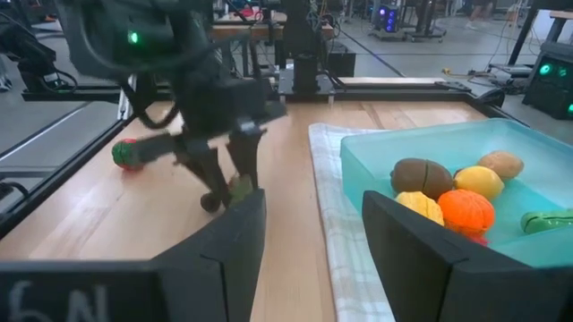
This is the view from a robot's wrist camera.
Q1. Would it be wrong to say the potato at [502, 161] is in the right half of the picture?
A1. No.

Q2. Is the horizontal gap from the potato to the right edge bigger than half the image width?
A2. No.

